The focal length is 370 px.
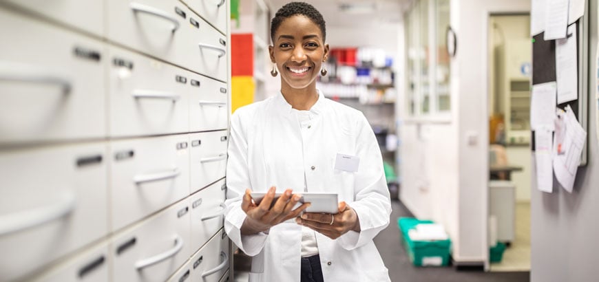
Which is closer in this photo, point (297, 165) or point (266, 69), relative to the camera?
point (297, 165)

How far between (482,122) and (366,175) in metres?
2.41

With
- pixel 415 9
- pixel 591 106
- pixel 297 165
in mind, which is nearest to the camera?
pixel 297 165

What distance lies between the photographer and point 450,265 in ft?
11.2

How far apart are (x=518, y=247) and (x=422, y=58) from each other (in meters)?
2.48

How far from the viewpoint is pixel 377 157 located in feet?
4.27

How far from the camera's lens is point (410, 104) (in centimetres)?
571

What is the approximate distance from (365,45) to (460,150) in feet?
14.3

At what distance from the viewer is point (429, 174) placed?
4238 mm

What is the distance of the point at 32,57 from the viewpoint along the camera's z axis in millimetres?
485

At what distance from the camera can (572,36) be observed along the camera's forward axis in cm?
160

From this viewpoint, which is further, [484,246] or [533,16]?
[484,246]

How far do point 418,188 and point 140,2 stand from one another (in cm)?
450

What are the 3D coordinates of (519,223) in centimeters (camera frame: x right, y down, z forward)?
(283, 106, 475)

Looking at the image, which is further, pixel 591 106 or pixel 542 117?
pixel 542 117

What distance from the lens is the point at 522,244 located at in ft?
12.8

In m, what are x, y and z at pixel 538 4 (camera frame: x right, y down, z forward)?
(1.20, -0.68, 1.85)

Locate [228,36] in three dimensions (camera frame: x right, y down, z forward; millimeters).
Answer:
(-264, -390, 1368)

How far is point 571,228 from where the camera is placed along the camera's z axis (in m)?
1.68

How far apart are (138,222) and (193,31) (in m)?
0.55

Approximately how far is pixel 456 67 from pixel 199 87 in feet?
9.26

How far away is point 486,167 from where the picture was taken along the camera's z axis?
3244 mm

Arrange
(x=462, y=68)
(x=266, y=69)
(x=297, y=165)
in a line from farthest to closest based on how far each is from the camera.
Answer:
1. (x=266, y=69)
2. (x=462, y=68)
3. (x=297, y=165)
